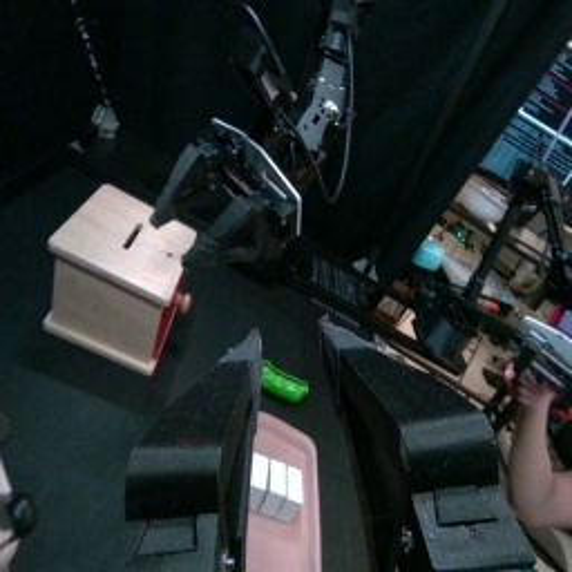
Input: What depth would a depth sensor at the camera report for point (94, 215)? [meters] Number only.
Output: 0.433
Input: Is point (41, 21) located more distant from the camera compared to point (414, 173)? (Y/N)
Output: N
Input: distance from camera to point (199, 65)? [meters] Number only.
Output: 0.733
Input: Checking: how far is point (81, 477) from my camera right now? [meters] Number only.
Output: 0.353
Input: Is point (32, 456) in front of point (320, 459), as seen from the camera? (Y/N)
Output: Y
